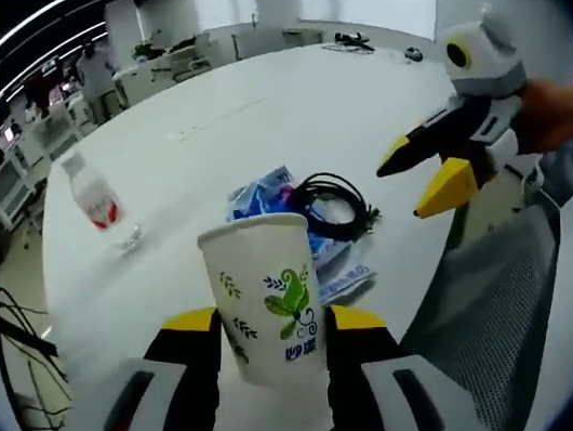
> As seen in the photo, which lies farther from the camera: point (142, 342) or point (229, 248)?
point (142, 342)
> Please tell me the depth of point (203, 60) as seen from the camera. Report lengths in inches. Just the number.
99.0
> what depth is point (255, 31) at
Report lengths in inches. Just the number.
59.2
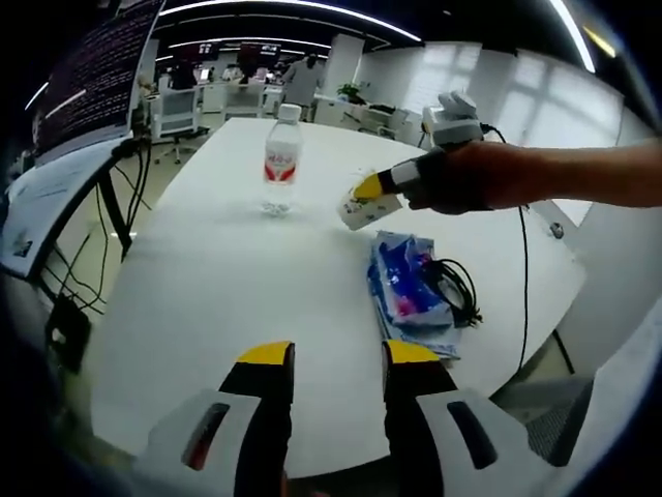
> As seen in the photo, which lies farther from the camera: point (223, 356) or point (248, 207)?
point (248, 207)
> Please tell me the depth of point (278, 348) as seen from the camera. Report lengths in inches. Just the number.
3.8
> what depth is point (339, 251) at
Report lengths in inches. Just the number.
12.9
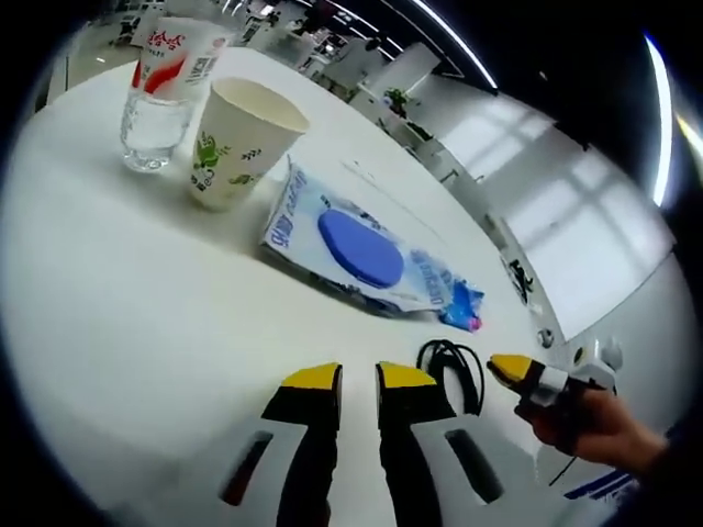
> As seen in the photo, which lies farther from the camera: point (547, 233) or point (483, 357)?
point (547, 233)
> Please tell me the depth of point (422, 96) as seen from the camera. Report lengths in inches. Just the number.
195.4
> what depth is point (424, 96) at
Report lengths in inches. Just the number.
192.5
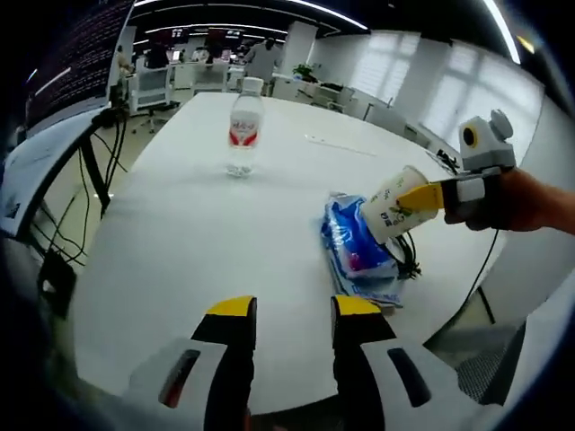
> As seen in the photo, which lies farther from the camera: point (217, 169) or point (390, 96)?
point (390, 96)
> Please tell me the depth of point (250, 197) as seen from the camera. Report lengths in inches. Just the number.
12.1
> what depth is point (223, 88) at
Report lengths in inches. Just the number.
79.0
